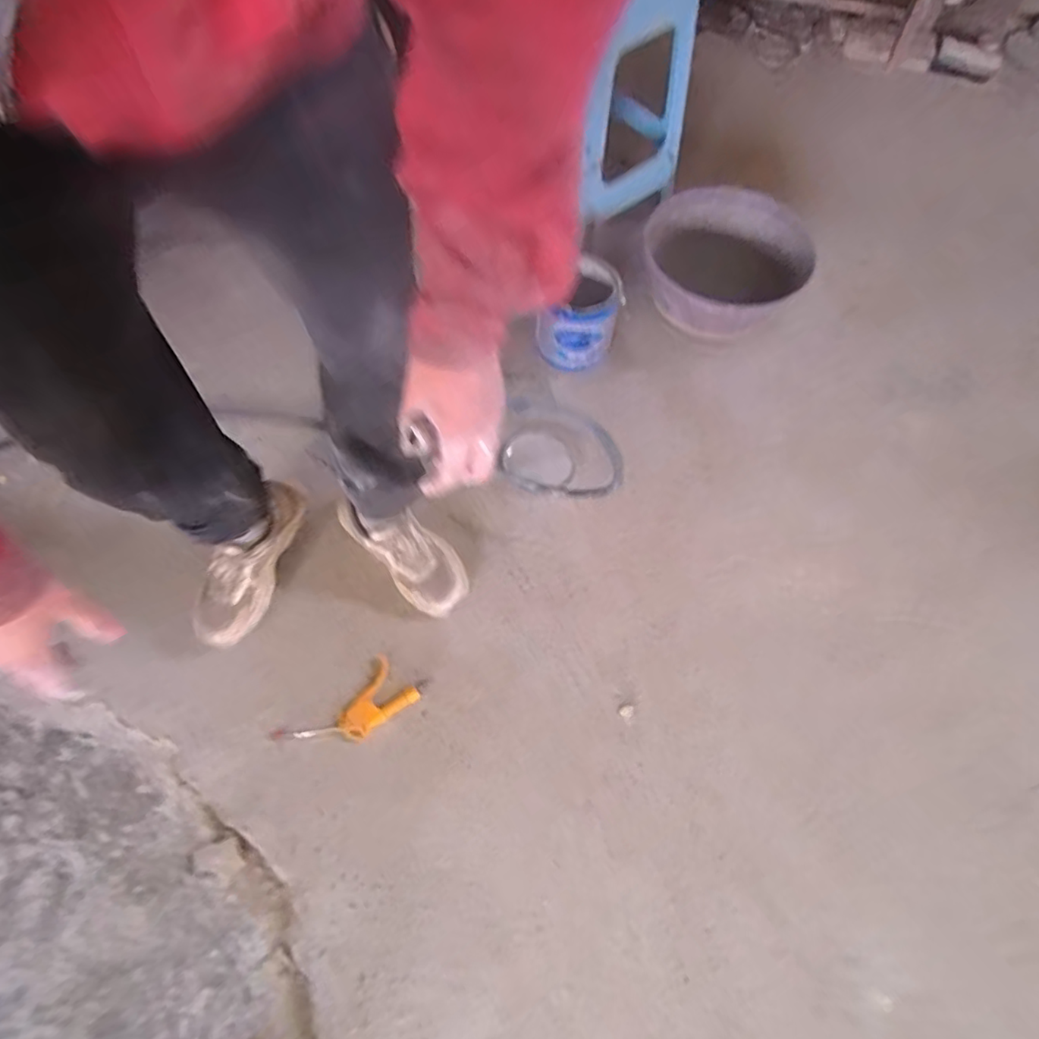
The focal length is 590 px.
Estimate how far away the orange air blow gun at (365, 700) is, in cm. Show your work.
Endpoints: (274, 740), (387, 659)
Physical size: about 21.6 cm
Size in pixels = sqrt((387 - 274)^2 + (740 - 659)^2) = 139 px
Distance = focal length * physical size / size in pixels = 590 * 21.6 / 139 = 91.7 cm
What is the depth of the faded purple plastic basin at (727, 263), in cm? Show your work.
Endpoints: (643, 263), (816, 263)
Physical size: about 35.9 cm
Size in pixels = 816 - 643 = 173 px
Distance = focal length * physical size / size in pixels = 590 * 35.9 / 173 = 122.4 cm
